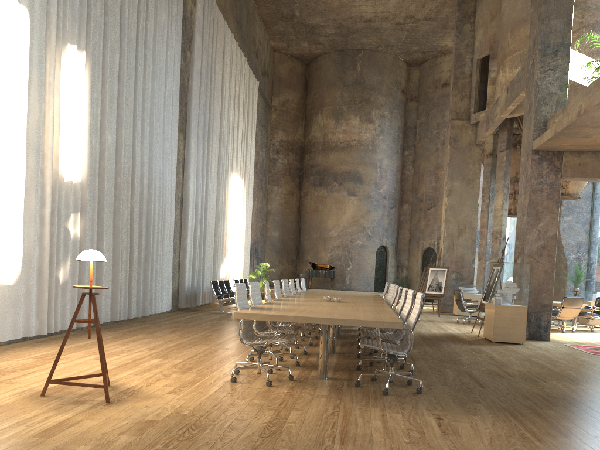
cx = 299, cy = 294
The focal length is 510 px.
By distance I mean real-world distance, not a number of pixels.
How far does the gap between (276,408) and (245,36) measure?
58.8 feet

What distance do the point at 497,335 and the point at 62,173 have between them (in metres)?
7.99

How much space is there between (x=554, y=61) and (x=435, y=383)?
8.07m

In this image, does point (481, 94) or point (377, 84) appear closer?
point (481, 94)

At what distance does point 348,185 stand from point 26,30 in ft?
60.6

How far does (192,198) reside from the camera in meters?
13.6

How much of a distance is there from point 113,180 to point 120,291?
2.07 m

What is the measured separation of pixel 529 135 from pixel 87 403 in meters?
10.00

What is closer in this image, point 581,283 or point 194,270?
point 194,270

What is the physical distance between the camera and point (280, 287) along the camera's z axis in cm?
2550

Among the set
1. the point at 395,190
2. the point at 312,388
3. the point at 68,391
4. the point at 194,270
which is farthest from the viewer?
the point at 395,190

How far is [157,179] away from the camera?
37.0 feet

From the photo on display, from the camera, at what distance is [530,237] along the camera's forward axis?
10.5 m

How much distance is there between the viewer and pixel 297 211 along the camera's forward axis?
26.1 meters

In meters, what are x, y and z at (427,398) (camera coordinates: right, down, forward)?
(1.25, 1.02, 5.06)

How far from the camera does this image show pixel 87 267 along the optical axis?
335 inches

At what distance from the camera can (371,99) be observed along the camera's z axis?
24.0 m

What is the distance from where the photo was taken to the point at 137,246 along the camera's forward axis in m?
10.4

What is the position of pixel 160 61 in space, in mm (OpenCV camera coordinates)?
(-2989, -5000, 11060)

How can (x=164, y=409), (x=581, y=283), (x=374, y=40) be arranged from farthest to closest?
(x=374, y=40), (x=581, y=283), (x=164, y=409)

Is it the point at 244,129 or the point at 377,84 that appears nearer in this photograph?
the point at 244,129

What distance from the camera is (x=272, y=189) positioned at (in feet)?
81.8

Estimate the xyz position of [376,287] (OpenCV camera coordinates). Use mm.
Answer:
(3699, -321, 24913)
